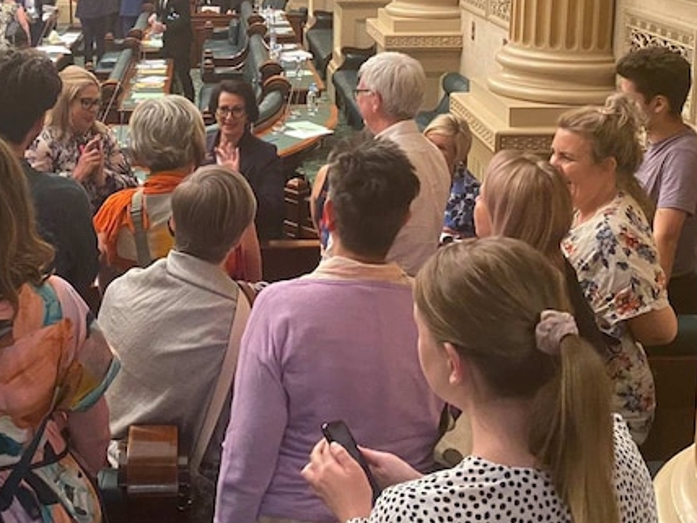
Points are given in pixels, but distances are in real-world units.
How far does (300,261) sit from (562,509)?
3.43 metres

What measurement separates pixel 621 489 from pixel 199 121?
2467 millimetres

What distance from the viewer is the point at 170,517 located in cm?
268

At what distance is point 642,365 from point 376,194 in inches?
41.6

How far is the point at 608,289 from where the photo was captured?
3.01 meters

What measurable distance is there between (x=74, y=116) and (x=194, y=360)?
207 cm

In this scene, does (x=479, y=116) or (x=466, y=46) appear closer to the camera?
(x=479, y=116)

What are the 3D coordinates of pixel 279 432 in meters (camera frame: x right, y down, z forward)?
(-0.13, 0.32, 2.30)

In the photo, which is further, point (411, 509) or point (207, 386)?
point (207, 386)

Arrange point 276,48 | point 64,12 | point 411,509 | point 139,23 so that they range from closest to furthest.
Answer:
1. point 411,509
2. point 276,48
3. point 139,23
4. point 64,12

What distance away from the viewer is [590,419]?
5.04 ft

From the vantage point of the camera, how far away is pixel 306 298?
226cm

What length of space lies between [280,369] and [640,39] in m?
3.76

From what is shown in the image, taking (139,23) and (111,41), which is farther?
(139,23)

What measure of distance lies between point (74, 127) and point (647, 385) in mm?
2418

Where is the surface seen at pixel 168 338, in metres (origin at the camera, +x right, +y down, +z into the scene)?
(-0.40, 0.17, 2.71)

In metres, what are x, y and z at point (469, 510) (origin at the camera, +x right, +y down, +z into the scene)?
(0.15, 0.30, 1.53)

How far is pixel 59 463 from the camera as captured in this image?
90.8 inches

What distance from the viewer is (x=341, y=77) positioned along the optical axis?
37.0 feet

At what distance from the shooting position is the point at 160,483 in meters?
2.63

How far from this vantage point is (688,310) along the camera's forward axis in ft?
13.7

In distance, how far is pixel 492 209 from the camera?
9.03ft

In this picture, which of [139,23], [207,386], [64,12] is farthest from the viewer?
[64,12]
